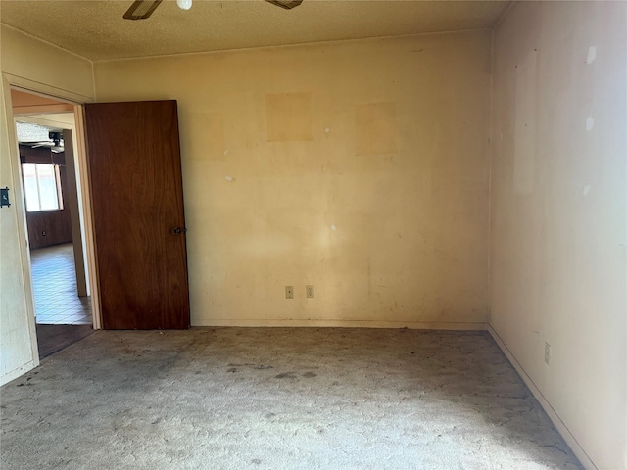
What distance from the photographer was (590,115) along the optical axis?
1.60m

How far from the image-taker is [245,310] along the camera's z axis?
11.6 ft

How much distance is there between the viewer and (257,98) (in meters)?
3.31

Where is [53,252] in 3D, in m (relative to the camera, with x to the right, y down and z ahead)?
(-5.94, 0.39, 8.60)

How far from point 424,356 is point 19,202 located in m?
3.18

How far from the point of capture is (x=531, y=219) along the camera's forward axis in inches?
89.0

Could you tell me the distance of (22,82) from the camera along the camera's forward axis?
9.02 ft

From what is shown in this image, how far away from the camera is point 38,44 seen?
2.89 meters

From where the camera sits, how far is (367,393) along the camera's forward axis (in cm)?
231

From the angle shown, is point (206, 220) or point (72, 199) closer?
point (206, 220)

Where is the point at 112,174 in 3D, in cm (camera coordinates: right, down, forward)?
(-182, -54, 340)

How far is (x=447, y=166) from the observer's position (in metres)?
3.16

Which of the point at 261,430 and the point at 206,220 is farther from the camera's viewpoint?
the point at 206,220

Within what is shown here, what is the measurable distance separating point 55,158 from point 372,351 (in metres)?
10.0

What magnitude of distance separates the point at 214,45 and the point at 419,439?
3218 millimetres

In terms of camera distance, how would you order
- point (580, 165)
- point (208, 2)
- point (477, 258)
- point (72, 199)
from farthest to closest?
point (72, 199), point (477, 258), point (208, 2), point (580, 165)

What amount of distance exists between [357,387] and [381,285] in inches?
44.8

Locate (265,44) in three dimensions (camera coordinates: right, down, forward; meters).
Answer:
(-0.40, -1.61, 3.19)

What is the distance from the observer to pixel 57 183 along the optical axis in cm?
984

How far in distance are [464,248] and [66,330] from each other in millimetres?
3762

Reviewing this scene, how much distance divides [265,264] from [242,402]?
143cm

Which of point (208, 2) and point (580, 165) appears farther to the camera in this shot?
point (208, 2)

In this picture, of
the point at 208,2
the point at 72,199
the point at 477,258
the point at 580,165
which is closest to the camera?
the point at 580,165
